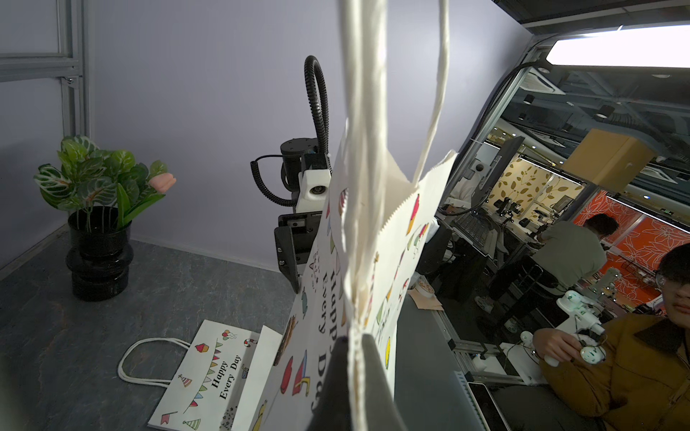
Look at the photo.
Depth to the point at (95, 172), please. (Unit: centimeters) 45.3
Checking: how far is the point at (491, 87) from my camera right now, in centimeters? 72.7
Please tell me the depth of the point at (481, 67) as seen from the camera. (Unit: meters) 0.696
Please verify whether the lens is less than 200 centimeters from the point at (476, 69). Yes.
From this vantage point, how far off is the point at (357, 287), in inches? 3.8
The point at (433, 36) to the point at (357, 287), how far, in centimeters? 74.8
